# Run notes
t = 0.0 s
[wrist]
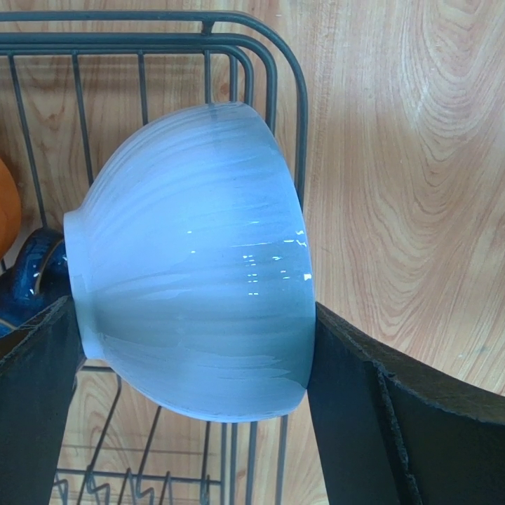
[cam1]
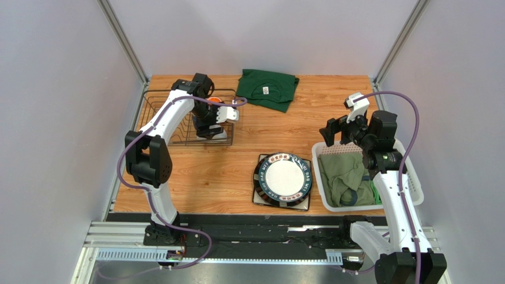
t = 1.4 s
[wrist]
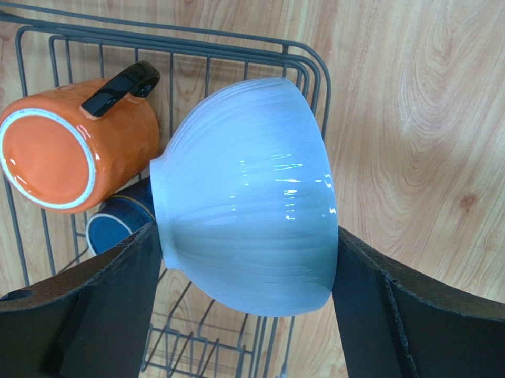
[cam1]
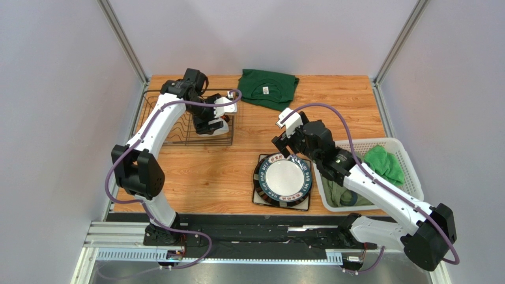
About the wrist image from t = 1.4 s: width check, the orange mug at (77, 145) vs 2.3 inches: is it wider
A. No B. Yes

B

